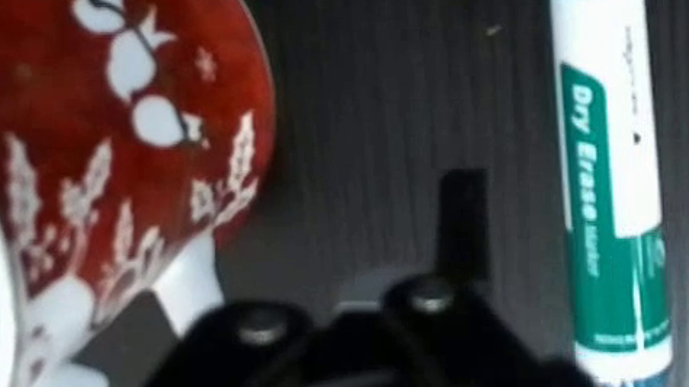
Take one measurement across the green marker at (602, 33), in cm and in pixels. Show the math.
Real span ≈ 1.6 cm
Edge pixels: (551, 37), (646, 31)
Span in the image = √((646 − 551)² + (37 − 31)²) = 95 px
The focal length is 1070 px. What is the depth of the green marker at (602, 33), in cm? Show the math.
Depth = focal length × real span / span in the image = 1070 × 1.6 / 95 = 18.0 cm
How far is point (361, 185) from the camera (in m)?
0.234
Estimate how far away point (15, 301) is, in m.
0.146
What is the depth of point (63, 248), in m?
0.160
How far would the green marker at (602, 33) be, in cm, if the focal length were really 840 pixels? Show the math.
Depth = focal length × real span / span in the image = 840 × 1.6 / 95 = 14.1 cm
